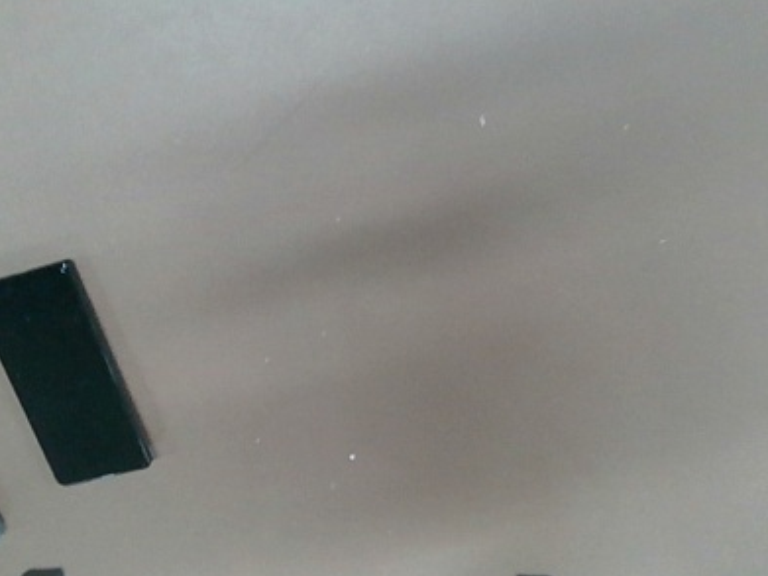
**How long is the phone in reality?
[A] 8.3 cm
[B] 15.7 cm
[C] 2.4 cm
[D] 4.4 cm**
[B]

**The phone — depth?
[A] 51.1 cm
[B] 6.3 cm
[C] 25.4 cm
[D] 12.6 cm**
[A]

